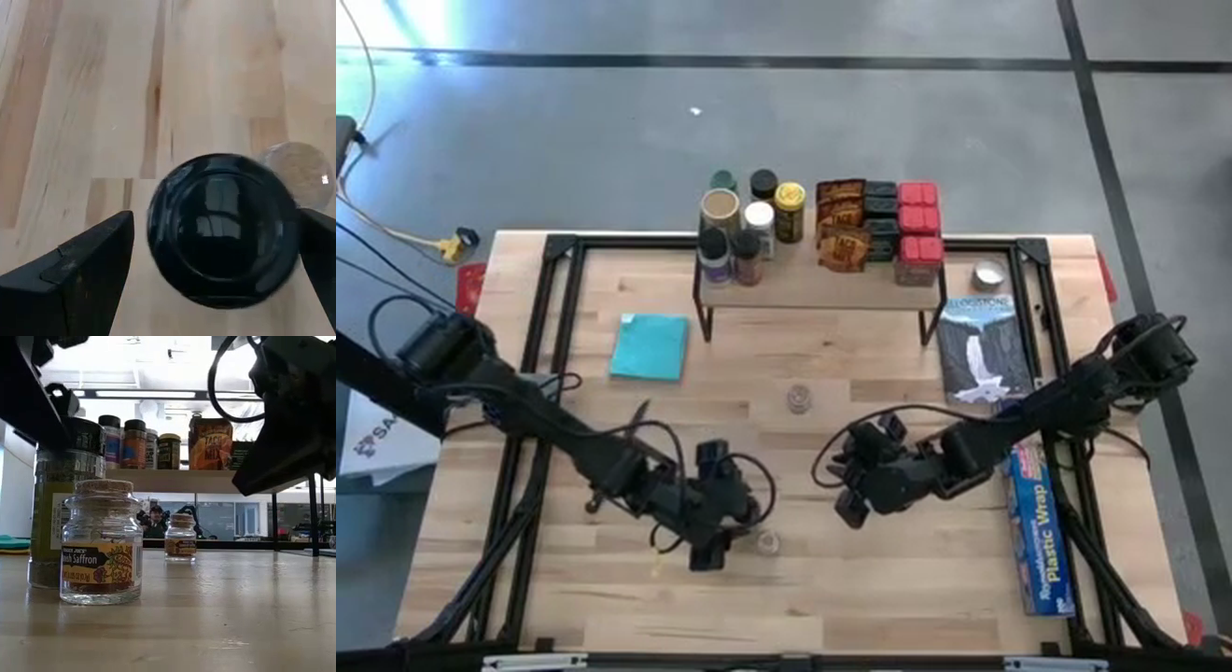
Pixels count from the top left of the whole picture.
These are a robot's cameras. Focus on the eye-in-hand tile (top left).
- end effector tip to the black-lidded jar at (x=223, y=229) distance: 2 centimeters
